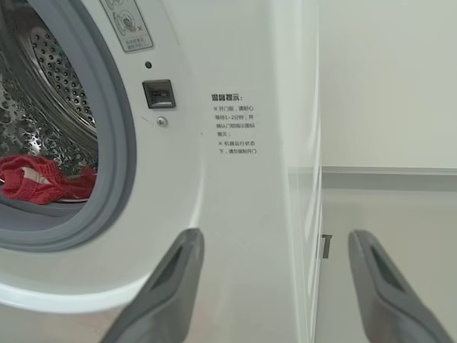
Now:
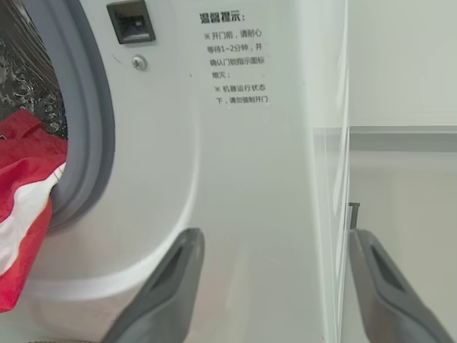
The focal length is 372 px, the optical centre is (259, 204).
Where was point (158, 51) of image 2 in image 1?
[176, 115]
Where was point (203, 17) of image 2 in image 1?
[213, 96]
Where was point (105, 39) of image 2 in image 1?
[138, 104]
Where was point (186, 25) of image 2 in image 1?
[200, 99]
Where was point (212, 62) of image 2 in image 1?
[218, 125]
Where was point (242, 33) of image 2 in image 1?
[240, 108]
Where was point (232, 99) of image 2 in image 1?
[230, 150]
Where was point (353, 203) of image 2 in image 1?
[326, 235]
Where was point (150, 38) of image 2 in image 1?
[172, 105]
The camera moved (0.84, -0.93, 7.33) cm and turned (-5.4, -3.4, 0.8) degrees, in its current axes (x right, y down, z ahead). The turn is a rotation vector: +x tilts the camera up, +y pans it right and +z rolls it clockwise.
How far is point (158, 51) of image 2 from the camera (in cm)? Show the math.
Match in image 1: (176, 115)
Lens distortion: small
Corrected for the turn = (176, 115) rotated by (5.4, 3.4, -0.8) degrees = (195, 79)
Disparity in x = 195 - 158 = 37 px
Pixels from centre = 195 - 259 = -64 px
Depth = (focal length · move right - pixels from centre · move ahead) / disparity = (372 · 0.84 - (-64) · 7.33) / 37 = (312.48 - (-469.12)) / 37 = 781.6 / 37 = 21.1 cm
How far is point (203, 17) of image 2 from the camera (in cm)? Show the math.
Match in image 1: (213, 96)
Lens distortion: small
Corrected for the turn = (213, 96) rotated by (5.4, 3.4, -0.8) degrees = (232, 58)
Disparity in y = 58 - 17 = 41 px
Pixels from centre = 58 - 204 = -146 px
Depth = (focal length · move down - pixels from centre · move ahead) / disparity = (372 · (-0.93) - (-146) · 7.33) / 41 = (-345.96 - (-1070.18)) / 41 = 724.22 / 41 = 17.7 cm
